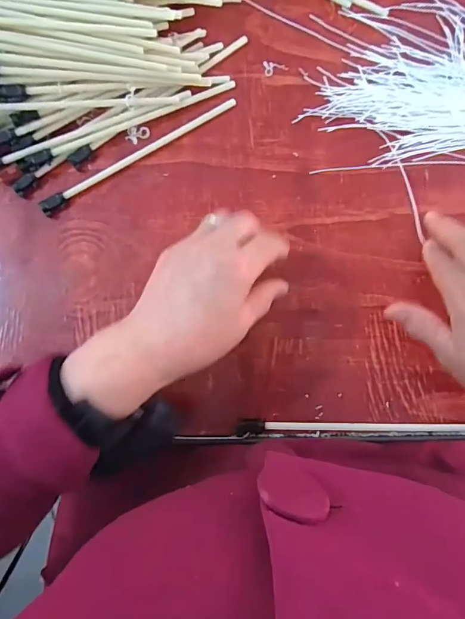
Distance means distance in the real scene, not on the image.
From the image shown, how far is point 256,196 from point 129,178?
0.383ft

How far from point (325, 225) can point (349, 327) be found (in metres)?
0.093

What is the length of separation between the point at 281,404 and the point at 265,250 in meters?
0.140

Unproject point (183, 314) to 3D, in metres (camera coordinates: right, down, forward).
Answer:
(-0.030, 0.003, 0.251)

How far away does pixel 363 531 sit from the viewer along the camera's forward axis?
197 mm

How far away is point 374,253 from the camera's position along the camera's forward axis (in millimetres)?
363

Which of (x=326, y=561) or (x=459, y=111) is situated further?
(x=459, y=111)

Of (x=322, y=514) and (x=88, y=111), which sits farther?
(x=88, y=111)

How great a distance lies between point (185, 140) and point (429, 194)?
225mm

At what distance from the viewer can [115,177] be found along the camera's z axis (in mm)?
378

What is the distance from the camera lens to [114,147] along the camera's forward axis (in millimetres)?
378

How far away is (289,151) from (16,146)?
24.2 centimetres

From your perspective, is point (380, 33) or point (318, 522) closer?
point (318, 522)

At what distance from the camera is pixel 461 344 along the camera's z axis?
293 millimetres

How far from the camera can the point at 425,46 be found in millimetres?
377

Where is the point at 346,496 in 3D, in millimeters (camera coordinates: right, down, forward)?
(63, 102, 226)

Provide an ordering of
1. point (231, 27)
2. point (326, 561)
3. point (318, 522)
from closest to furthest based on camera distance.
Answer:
point (326, 561)
point (318, 522)
point (231, 27)

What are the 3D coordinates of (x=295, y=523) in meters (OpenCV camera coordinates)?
(0.030, 0.102, 0.195)

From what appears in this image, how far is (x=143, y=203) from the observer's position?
373 millimetres

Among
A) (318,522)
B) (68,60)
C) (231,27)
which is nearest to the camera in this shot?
(318,522)

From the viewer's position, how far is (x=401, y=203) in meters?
0.364

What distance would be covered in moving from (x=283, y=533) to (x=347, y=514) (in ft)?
0.141

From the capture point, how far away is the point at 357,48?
381 millimetres
